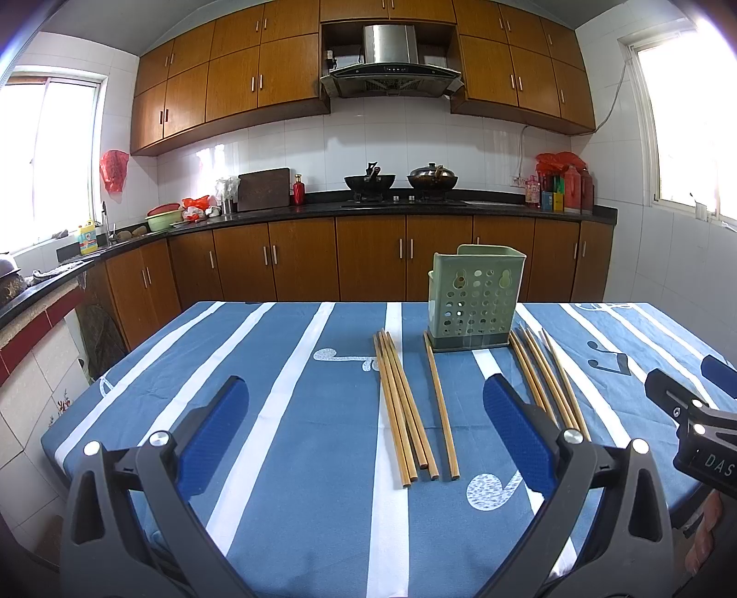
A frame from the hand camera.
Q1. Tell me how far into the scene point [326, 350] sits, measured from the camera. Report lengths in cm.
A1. Maybe 40.8 cm.

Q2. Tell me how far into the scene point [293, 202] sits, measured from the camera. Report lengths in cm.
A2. Maybe 191.1 cm.

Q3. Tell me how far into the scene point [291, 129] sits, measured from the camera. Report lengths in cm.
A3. Maybe 176.0 cm.

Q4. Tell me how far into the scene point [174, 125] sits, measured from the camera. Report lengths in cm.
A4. Maybe 138.0 cm.

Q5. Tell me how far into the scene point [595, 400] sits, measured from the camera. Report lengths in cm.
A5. Maybe 25.1 cm.

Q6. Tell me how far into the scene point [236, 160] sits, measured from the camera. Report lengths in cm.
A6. Maybe 184.2 cm.

